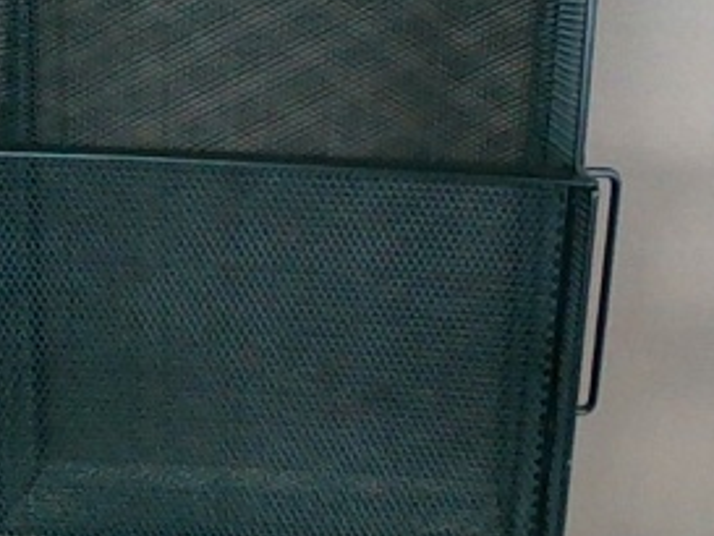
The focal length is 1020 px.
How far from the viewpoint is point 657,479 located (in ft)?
1.704

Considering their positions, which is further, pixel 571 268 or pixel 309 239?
pixel 309 239

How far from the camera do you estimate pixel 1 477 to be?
476mm

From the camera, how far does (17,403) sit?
1.609ft

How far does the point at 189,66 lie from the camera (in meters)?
0.471

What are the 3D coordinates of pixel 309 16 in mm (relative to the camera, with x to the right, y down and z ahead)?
(-22, -116, 463)

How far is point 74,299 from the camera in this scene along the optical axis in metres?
0.496

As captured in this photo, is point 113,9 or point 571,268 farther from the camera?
point 113,9

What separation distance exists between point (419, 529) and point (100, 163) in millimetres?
267

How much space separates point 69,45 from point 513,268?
0.233m

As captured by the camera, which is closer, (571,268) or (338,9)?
(571,268)

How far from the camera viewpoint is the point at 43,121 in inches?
18.90

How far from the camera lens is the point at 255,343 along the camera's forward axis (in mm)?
499

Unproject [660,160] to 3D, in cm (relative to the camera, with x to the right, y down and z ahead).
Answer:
(14.4, -5.1, 47.6)

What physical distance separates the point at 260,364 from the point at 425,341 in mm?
82

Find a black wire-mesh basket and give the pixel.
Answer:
(231, 231)

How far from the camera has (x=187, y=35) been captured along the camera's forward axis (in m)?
0.467

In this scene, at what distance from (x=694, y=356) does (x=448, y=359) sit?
12.3cm
